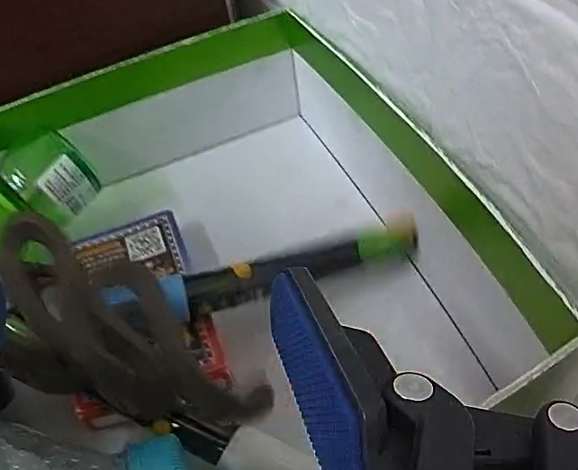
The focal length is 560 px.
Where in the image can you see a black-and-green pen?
(304, 258)

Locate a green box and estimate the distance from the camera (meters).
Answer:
(449, 176), 0.186 meters

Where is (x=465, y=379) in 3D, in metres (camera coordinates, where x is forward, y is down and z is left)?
(0.206, 0.057, -0.071)

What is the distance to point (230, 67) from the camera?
0.885 ft

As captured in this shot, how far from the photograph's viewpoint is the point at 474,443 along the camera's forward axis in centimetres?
8.2

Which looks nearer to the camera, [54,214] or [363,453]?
[363,453]

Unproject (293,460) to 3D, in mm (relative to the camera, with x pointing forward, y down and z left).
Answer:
(180, 77, -5)

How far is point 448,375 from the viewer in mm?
208

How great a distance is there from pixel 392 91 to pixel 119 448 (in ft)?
0.566

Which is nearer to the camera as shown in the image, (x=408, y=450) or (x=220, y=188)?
(x=408, y=450)

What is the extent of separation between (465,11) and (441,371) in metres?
0.131

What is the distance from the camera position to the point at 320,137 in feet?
0.967

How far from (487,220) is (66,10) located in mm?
201

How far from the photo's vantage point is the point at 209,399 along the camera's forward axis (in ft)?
0.495

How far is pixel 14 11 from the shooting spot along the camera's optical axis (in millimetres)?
214

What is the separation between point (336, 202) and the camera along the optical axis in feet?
0.882

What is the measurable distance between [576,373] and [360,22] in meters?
0.150

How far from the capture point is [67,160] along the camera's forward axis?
0.222 meters

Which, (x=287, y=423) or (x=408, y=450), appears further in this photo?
(x=287, y=423)
